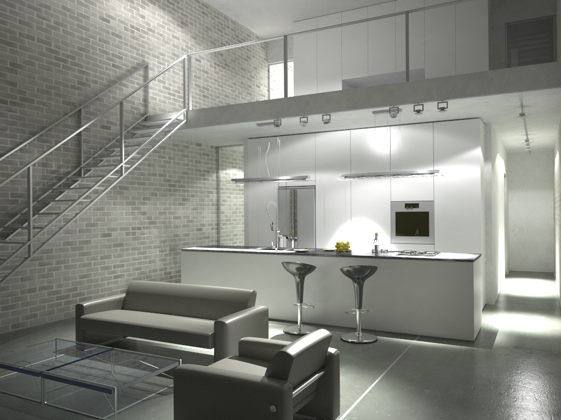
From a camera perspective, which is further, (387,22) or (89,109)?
(387,22)

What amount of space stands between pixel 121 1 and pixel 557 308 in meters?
8.70

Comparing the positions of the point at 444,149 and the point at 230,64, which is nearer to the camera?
the point at 444,149

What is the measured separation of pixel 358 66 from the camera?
10.6 metres

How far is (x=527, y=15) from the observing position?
9.77 meters

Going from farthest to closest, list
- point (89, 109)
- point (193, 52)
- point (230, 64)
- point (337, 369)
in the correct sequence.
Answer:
1. point (230, 64)
2. point (193, 52)
3. point (89, 109)
4. point (337, 369)

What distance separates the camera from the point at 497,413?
3.75 m

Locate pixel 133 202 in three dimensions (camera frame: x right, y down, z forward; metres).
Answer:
(-2.54, -0.14, 8.40)

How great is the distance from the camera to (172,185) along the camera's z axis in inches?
367

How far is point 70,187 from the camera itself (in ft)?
22.2

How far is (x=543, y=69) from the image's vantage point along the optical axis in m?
5.75

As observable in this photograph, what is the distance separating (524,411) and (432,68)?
7.64 meters

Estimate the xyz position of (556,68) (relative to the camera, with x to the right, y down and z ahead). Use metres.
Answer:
(3.23, -1.66, 5.69)

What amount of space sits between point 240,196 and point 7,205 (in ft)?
15.7

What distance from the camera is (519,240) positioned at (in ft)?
40.5

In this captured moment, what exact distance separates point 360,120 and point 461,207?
210 cm

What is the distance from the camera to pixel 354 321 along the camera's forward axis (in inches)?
254

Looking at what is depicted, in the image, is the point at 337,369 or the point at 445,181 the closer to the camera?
the point at 337,369

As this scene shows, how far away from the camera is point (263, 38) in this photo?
12419 millimetres

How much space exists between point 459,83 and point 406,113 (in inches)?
42.3

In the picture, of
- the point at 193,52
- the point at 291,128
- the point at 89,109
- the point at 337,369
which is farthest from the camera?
the point at 193,52

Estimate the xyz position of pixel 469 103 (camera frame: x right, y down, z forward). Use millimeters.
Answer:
(2522, -1431, 6491)

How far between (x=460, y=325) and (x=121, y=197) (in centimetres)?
560
